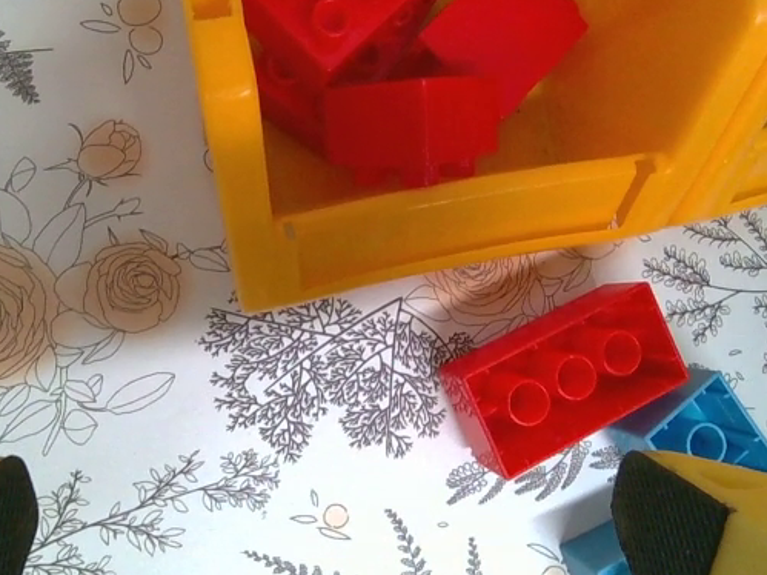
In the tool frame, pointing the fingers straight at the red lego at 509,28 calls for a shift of 5.1 cm right and 5.9 cm up.
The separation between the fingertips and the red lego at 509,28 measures 12.8 cm.
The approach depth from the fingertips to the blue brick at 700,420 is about 6.9 cm.
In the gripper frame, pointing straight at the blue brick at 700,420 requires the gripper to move down.
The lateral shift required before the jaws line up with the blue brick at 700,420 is 11.4 cm right.
